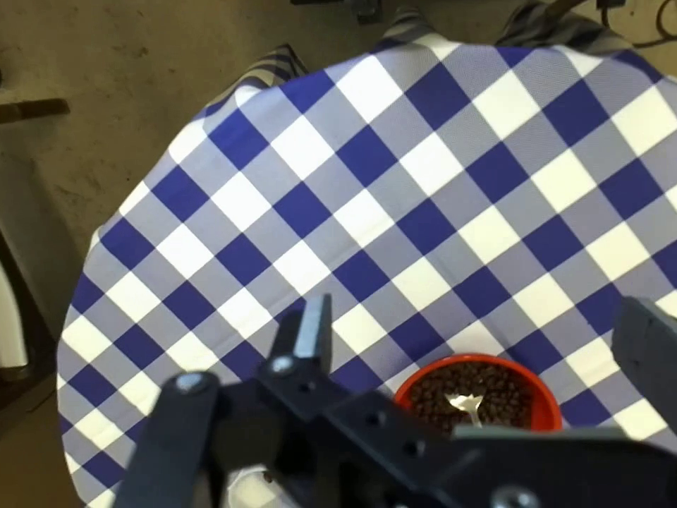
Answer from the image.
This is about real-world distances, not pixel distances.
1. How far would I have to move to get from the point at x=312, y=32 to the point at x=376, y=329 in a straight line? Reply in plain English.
I'd say 82.0 cm.
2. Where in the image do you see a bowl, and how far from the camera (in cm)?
x=546, y=410, 48.0 cm
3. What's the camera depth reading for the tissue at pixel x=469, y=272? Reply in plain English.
I don't see any tissue in this image.
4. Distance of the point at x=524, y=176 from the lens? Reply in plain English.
Approximately 45.3 cm.
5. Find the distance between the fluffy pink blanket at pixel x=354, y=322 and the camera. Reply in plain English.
There isn't a fluffy pink blanket in this view.
